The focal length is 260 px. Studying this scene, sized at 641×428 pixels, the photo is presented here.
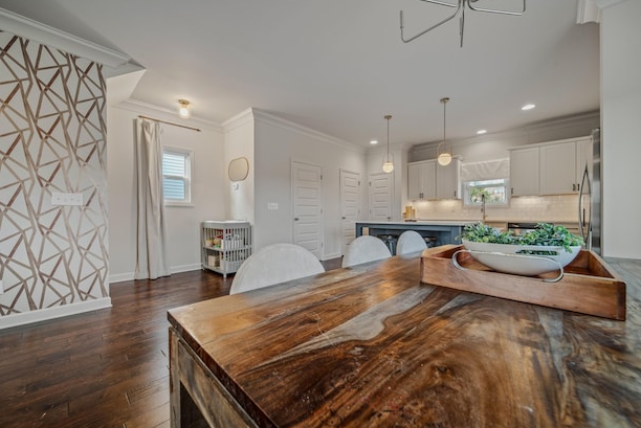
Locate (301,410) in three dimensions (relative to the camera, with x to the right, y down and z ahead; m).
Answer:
(-0.02, 0.25, 0.33)

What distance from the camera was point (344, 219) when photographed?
5.85 metres

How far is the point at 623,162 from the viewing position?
1659mm

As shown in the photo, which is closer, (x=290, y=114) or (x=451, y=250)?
(x=451, y=250)

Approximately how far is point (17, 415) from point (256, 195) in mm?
3255

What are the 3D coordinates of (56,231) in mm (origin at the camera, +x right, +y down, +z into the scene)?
(-2510, 172, 2445)

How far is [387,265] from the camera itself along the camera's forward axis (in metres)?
1.30

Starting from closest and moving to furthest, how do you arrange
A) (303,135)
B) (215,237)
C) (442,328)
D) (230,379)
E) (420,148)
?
(230,379) < (442,328) < (215,237) < (303,135) < (420,148)

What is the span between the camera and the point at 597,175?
1842 millimetres

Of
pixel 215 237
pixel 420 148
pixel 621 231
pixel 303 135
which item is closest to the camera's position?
pixel 621 231

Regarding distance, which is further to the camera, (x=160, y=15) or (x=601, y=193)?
(x=160, y=15)

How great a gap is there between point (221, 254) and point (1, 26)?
10.1 feet

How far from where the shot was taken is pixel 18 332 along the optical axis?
83.5 inches

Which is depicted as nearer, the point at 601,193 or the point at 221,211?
the point at 601,193

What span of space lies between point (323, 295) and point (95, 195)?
9.98 feet

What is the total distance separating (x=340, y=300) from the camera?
0.77 m

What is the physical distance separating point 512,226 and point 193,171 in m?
5.86

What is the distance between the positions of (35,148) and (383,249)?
3213 millimetres

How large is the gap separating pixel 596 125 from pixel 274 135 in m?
5.40

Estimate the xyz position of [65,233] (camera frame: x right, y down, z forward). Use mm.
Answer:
(-2473, 196, 2498)

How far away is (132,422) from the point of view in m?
1.23

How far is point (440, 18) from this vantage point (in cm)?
230

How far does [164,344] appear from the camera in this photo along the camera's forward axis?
1.92 meters
